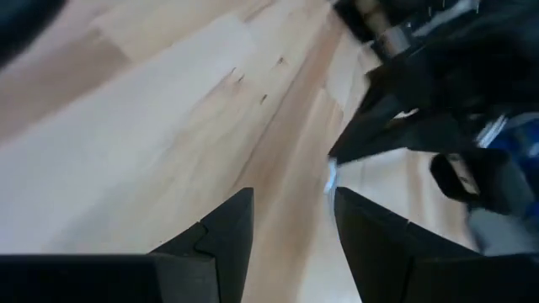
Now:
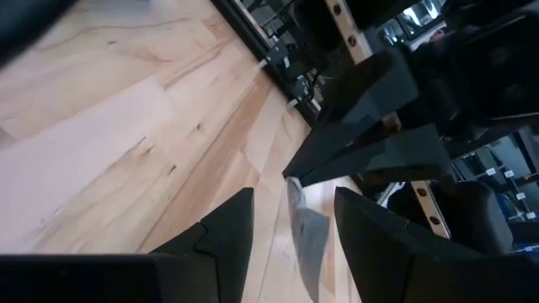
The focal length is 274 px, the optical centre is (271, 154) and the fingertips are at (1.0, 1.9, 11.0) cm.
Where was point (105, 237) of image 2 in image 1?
[216, 153]
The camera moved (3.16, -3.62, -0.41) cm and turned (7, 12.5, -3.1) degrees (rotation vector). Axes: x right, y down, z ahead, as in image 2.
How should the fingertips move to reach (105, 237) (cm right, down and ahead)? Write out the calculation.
Match in image 1: (216, 153)
Lens distortion: small
With the camera's turn undone = (216, 153) rotated by (-7, -12.5, 3.1) degrees = (148, 183)
Parallax in y = 183 - 237 = -54 px
Pixels from centre = 183 - 154 = 29 px
Depth = (focal length × move down - pixels from centre × move ahead) / parallax = (274 × (-3.62) - 29 × (-0.41)) / (-54) = (-991.88 - (-11.89)) / (-54) = -979.99 / (-54) = 18.1 cm
Right of the camera ≈ -11.1 cm
Down from the camera ≈ 5.6 cm
From the fingertips = (right, down, depth) - fingertips = (-11.1, 5.6, 18.1) - (1.0, 1.9, 11.0) = (-12.1, 3.7, 7.1) cm
Would the fingertips close on that exact spot? no
